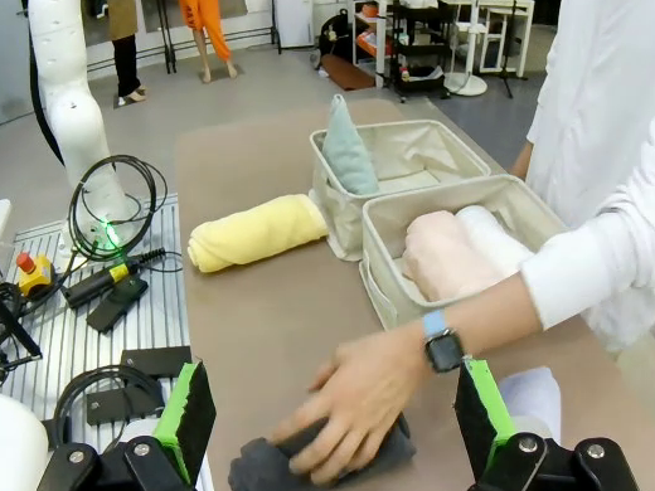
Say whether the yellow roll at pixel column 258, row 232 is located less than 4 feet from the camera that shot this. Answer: yes
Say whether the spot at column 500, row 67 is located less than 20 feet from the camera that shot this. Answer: yes
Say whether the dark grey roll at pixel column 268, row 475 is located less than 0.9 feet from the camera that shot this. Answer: no
